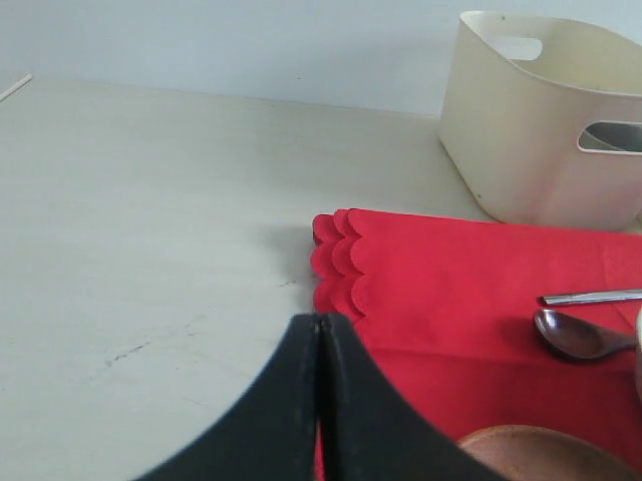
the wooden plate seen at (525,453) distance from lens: 28 cm
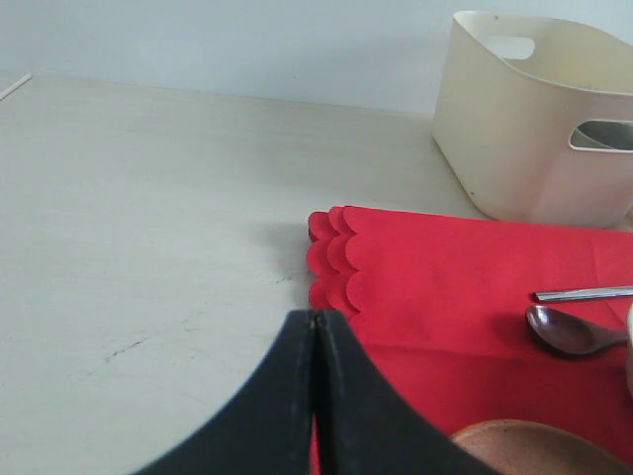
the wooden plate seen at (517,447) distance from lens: 28 cm
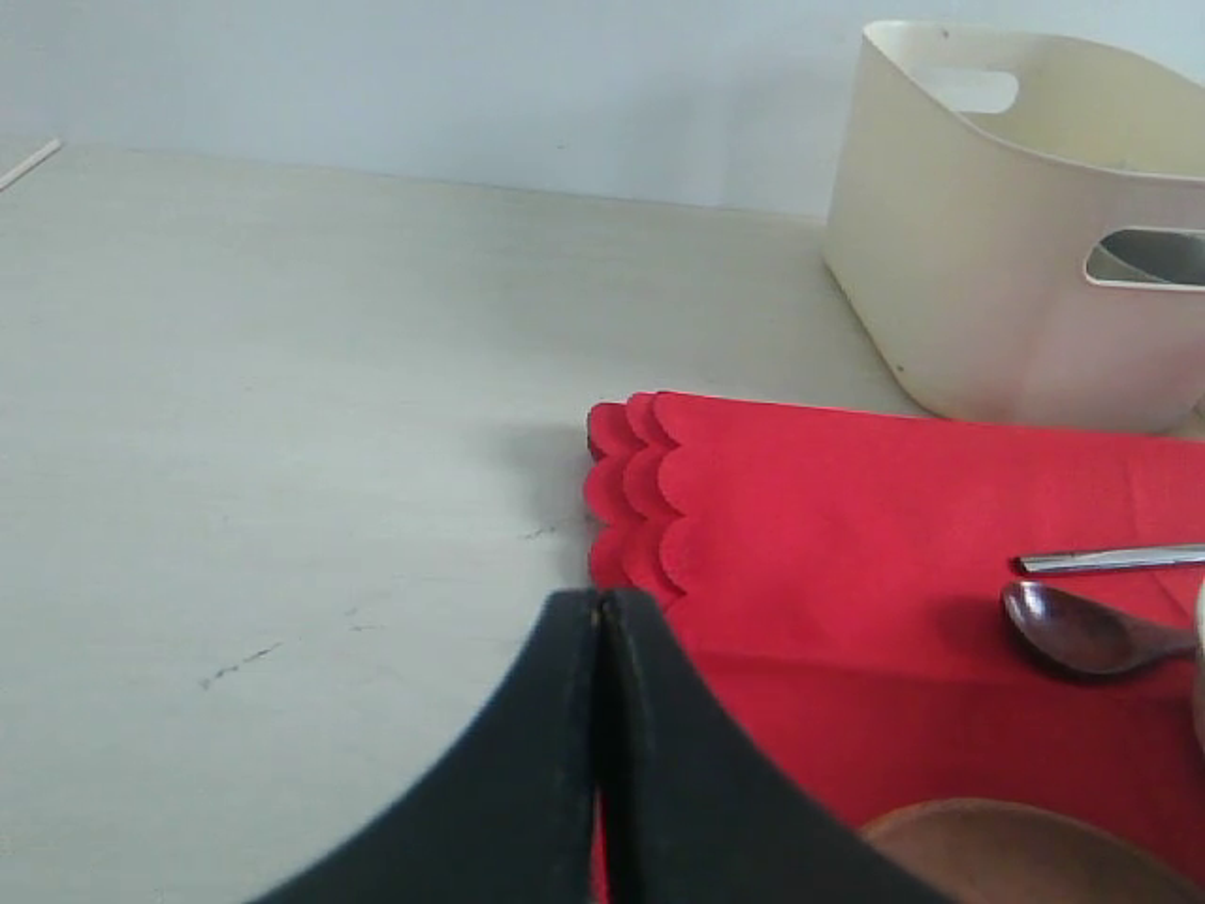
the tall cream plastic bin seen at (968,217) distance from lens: 43 cm
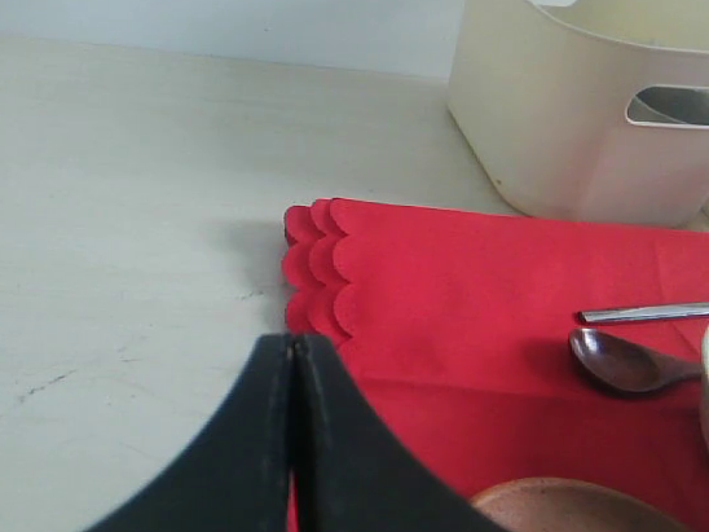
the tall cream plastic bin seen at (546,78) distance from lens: 43 cm
